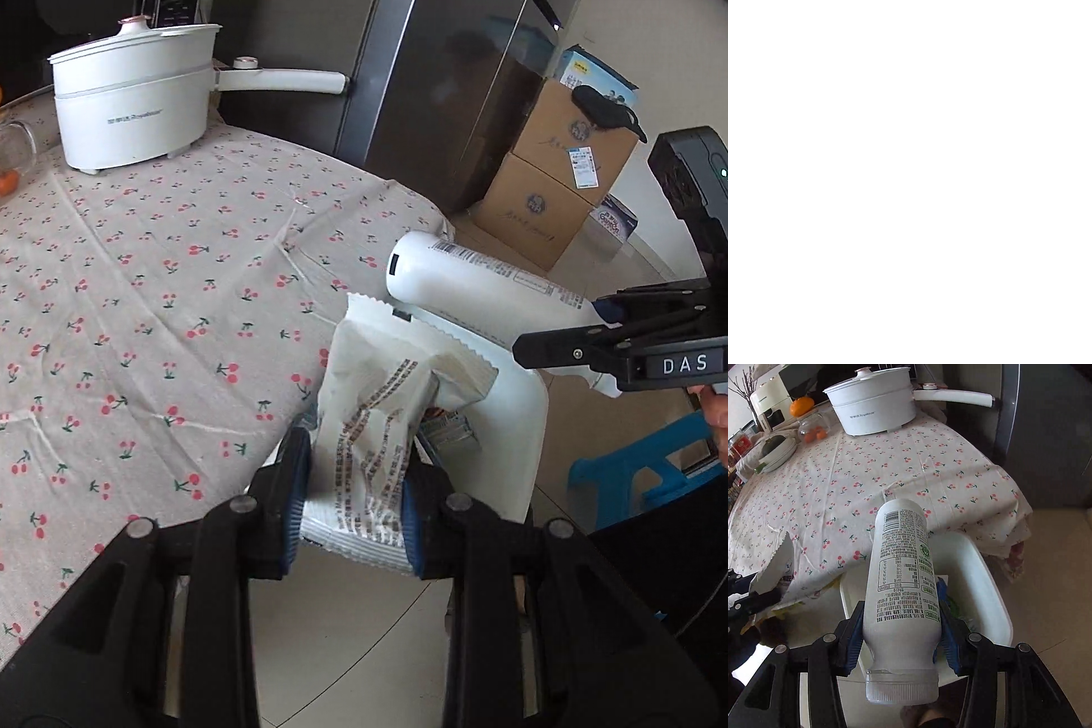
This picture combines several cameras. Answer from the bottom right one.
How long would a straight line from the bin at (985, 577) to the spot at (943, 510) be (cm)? The distance is about 12 centimeters.
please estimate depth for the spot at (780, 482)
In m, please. Its depth is about 0.37 meters.
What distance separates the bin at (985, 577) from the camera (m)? 0.24 meters or so.
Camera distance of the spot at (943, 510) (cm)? 23 centimeters.
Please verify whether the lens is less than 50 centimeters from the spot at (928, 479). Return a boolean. true
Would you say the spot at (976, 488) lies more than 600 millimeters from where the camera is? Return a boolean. false
